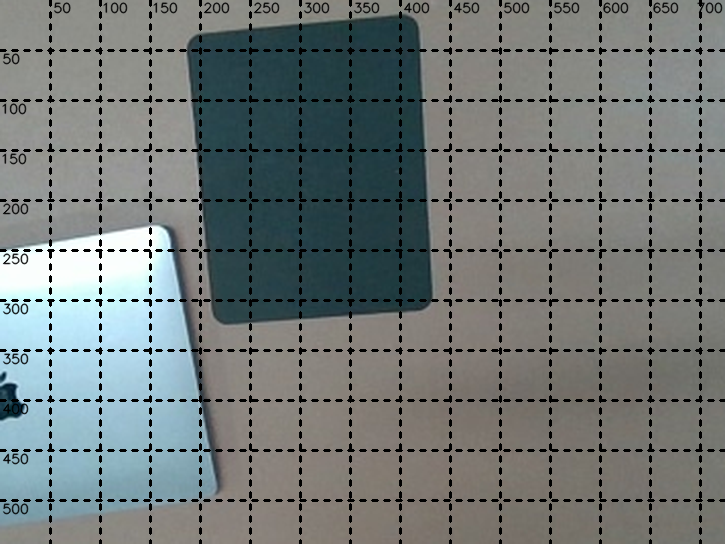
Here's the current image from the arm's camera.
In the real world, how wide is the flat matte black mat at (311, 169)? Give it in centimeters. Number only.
16

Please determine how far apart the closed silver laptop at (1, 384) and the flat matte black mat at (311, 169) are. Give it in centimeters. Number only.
29

